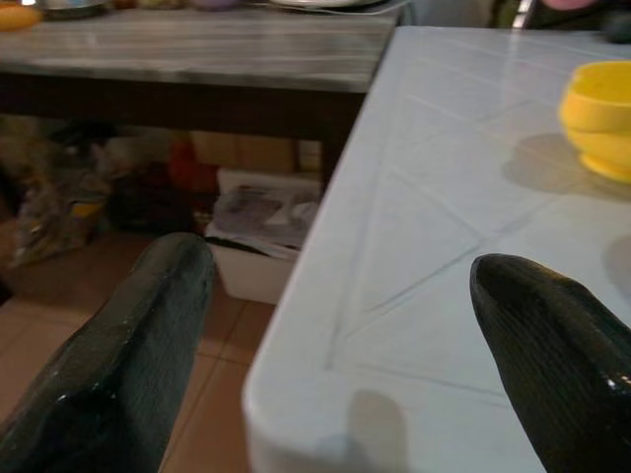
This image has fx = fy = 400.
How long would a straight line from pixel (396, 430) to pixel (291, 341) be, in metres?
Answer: 0.053 m
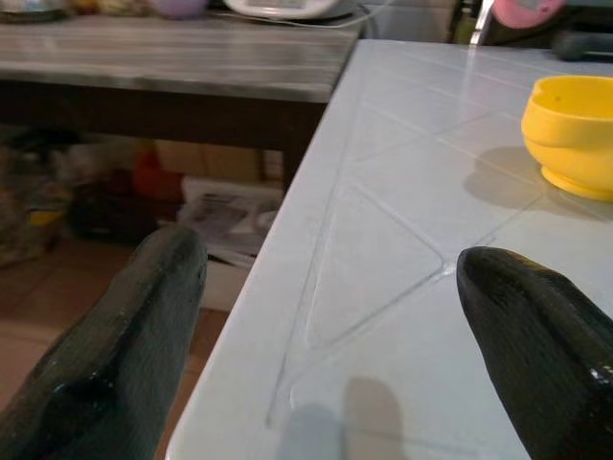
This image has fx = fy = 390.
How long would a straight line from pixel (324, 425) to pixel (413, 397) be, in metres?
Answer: 0.032 m
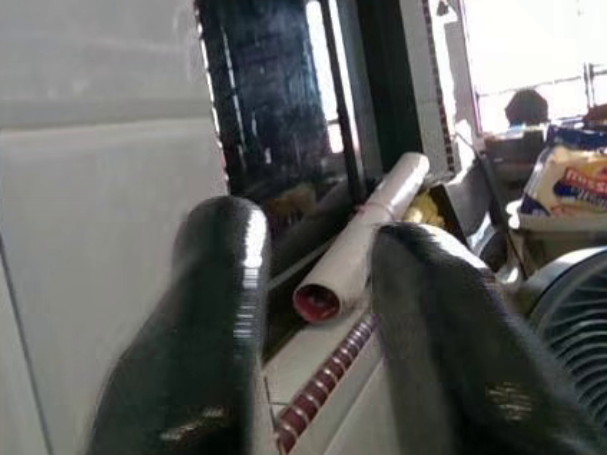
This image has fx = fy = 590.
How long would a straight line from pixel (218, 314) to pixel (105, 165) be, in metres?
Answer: 0.194 m
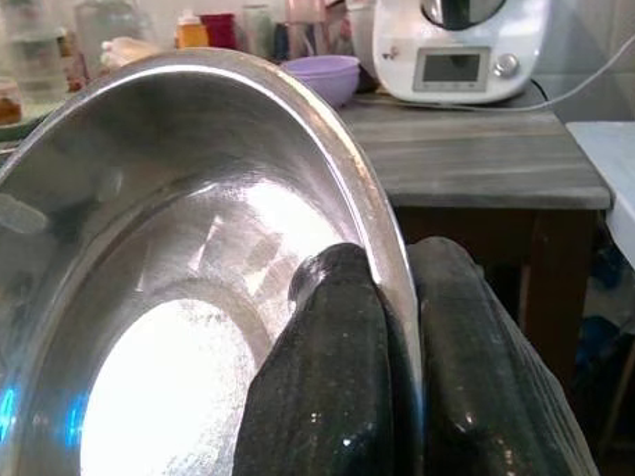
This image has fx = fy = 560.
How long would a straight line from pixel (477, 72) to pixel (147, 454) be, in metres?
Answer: 0.845 m
